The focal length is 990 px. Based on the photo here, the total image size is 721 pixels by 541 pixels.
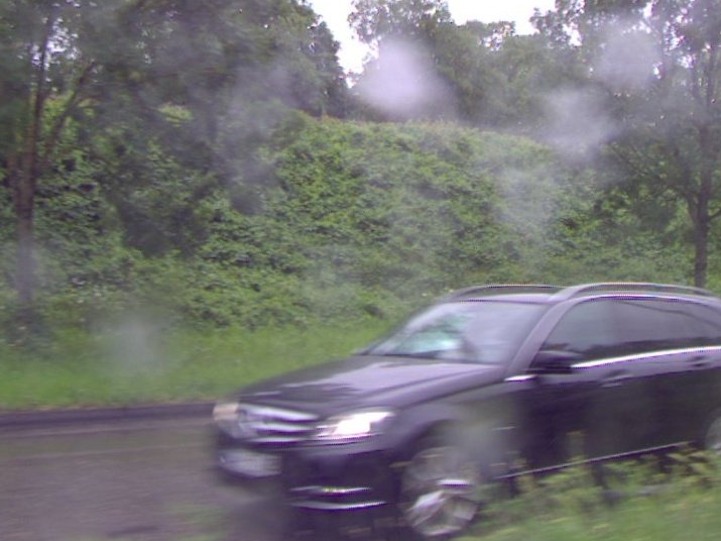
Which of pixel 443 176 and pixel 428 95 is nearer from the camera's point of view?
pixel 443 176

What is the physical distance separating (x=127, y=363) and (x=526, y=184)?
65.5 feet

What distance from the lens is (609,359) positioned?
6496 mm

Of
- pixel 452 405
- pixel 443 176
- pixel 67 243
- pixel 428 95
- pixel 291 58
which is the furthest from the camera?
pixel 428 95

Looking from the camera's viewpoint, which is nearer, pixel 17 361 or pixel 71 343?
pixel 17 361

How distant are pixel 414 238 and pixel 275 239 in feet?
13.5

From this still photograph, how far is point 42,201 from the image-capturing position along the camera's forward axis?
22.3 metres

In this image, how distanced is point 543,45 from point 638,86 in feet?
7.48

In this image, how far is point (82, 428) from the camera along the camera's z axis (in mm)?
11554

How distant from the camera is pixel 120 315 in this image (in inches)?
727

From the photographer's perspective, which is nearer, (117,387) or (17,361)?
(117,387)

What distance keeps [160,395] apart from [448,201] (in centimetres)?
1709

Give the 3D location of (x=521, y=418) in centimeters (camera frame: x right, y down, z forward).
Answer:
(95, 85, 612)

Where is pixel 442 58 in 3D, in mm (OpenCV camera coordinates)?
(4552, -11753, 57897)

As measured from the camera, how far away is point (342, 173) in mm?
28481

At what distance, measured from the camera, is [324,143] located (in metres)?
29.8

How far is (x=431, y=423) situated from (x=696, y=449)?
1468 mm

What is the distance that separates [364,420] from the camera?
611cm

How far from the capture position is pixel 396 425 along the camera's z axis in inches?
238

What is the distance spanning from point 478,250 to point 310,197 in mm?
4795

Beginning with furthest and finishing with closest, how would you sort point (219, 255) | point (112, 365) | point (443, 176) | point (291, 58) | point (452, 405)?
point (291, 58)
point (443, 176)
point (219, 255)
point (112, 365)
point (452, 405)

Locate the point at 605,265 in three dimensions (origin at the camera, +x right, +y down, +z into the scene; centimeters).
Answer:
(681, -12, 2886)

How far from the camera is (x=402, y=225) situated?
26695 millimetres
